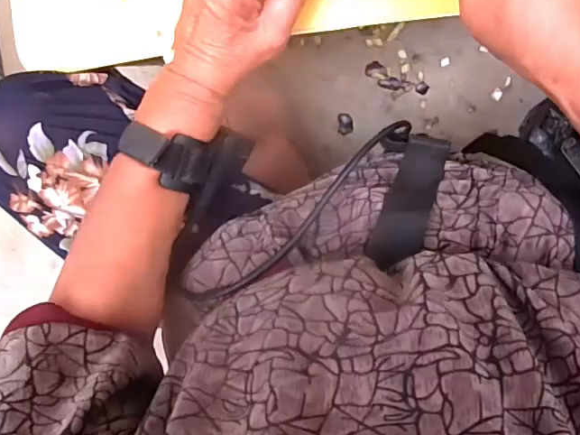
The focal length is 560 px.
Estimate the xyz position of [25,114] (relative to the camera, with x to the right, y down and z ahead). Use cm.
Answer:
(-19.1, -7.0, 36.2)

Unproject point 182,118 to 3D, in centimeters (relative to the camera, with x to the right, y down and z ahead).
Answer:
(-6.9, -6.2, 34.4)

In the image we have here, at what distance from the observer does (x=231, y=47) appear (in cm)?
33.7

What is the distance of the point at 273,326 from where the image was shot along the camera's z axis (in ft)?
0.897

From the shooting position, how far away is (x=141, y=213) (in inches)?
13.14

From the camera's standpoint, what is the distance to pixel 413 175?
0.384m

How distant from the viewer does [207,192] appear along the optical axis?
0.407 m

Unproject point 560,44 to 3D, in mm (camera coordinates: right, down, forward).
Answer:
(121, -75, 219)

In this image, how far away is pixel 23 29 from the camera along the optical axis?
441 mm

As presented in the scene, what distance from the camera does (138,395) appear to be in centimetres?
27.6

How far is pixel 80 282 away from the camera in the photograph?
0.315 meters

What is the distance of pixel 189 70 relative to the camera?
34.7cm
